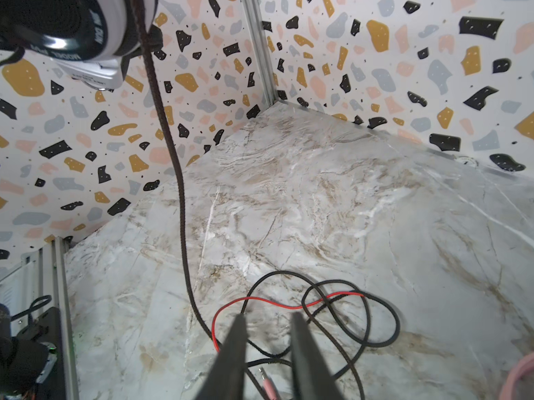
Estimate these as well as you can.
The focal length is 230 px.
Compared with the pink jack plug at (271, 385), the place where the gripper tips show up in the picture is higher.
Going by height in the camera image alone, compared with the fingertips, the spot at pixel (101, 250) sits higher.
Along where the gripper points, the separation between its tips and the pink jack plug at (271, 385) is 95 millimeters.
